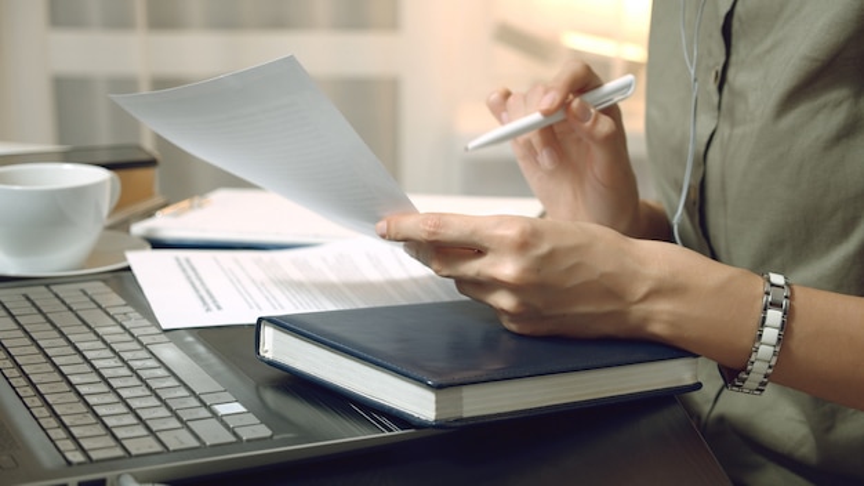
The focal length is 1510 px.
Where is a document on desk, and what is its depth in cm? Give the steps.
Pixel: (282, 282)
Edge pixels: (141, 287), (447, 279)
Size in the image = √((447 - 141)² + (287 - 279)²) = 306 px
Real size ≈ 21.6 cm
Distance = focal length · real size / size in the image = 1510 · 21.6 / 306 = 106.6 cm
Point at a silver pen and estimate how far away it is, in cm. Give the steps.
Pixel: (543, 120)
Edge pixels: (465, 148), (635, 83)
Size in the image = √((635 - 465)² + (148 - 83)²) = 182 px
Real size ≈ 13.5 cm
Distance = focal length · real size / size in the image = 1510 · 13.5 / 182 = 112.0 cm
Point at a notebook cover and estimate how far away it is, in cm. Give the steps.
Pixel: (458, 345)
Edge pixels: (260, 321), (690, 354)
Size in the image = √((690 - 260)² + (354 - 321)²) = 431 px
Real size ≈ 24.1 cm
Distance = focal length · real size / size in the image = 1510 · 24.1 / 431 = 84.4 cm
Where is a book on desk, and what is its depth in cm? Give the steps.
Pixel: (463, 363)
Edge pixels: (256, 347), (699, 384)
Size in the image = √((699 - 256)² + (384 - 347)²) = 445 px
Real size ≈ 24.4 cm
Distance = focal length · real size / size in the image = 1510 · 24.4 / 445 = 82.8 cm
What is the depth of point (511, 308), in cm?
87.4
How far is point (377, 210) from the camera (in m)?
0.953
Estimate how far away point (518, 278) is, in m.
0.874
